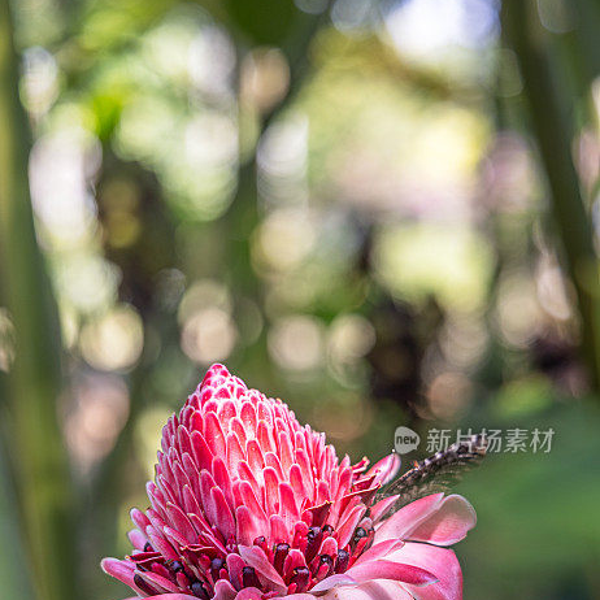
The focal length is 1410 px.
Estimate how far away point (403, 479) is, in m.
0.476
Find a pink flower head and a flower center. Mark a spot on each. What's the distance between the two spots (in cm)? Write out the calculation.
Pink flower head: pixel (274, 556), depth: about 45.3 cm
Flower center: pixel (255, 562), depth: about 44.1 cm
Gap across the image: about 0.6 cm
Depth gap = 45.3 - 44.1 = 1.2 cm
Distance = sqrt(gap across the image^2 + depth gap^2) = sqrt(0.6^2 + 1.2^2) = 1.3 cm
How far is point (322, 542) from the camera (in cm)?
45.6
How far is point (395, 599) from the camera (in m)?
0.431
